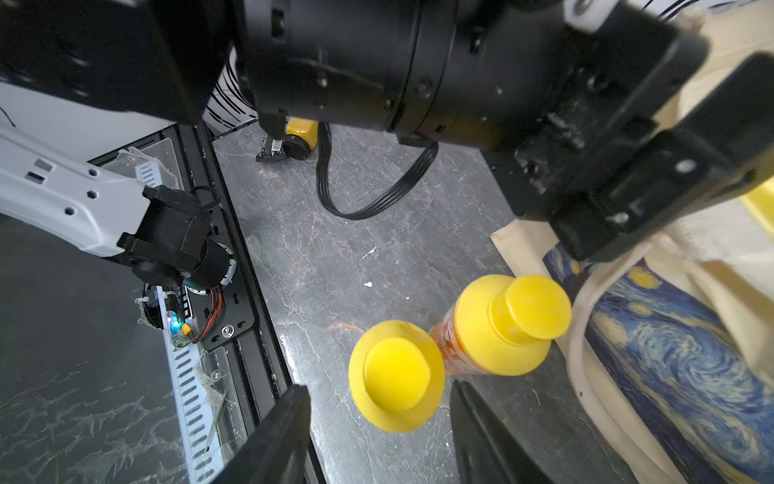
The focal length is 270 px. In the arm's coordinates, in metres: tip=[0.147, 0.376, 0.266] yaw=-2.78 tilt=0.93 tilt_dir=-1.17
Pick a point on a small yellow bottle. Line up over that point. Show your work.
Small yellow bottle: at (498, 328)
Going straight down, the gripper lands at: (382, 394)
Error right in the picture ≈ 0.057 m
Error up in the picture ≈ 0.027 m
Picture right, in the arm's axes = (cos(yaw), sin(yaw)) = (cos(-2.78), sin(-2.78)) = (-0.935, -0.354)
Picture up, in the arm's axes = (-sin(yaw), cos(yaw)) = (0.354, -0.935)
Move = error right * picture right + error up * picture up = 0.057 * (-0.935, -0.354) + 0.027 * (0.354, -0.935) = (-0.044, -0.045) m
Target = tip + move = (0.147, 0.376) + (-0.044, -0.045) = (0.103, 0.331) m
Distance to move = sqrt((-0.044)^2 + (-0.045)^2) = 0.063 m
Already lined up (within 0.02 m)? 0.063 >= 0.02, so no
